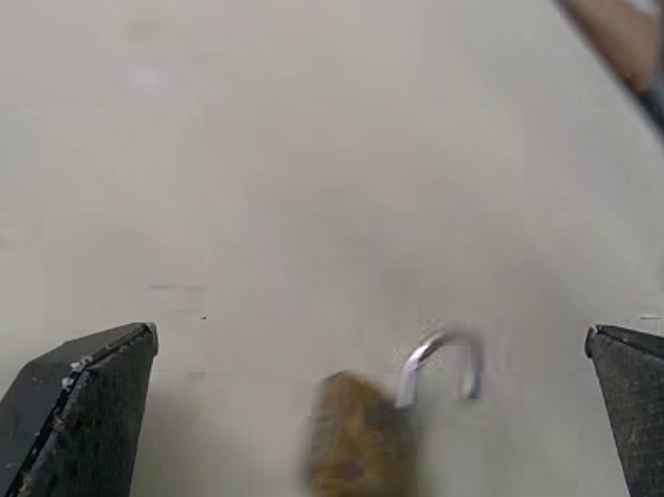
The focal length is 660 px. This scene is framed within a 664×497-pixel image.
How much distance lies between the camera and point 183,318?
0.365 feet

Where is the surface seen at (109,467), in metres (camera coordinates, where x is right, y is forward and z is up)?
(-0.027, 0.076, -0.026)

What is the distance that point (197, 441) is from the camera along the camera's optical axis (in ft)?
0.325

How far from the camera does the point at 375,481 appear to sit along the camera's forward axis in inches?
4.39

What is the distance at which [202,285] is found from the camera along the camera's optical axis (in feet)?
0.385

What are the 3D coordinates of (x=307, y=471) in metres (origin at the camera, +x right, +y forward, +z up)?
(-0.004, 0.107, -0.037)

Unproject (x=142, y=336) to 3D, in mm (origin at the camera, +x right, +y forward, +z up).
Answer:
(-27, 91, -13)

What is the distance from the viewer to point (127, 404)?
0.274 ft

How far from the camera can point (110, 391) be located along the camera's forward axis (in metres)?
0.078

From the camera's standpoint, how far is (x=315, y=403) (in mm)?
116

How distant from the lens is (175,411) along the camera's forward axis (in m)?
0.100

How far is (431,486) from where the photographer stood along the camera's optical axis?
12.1 centimetres
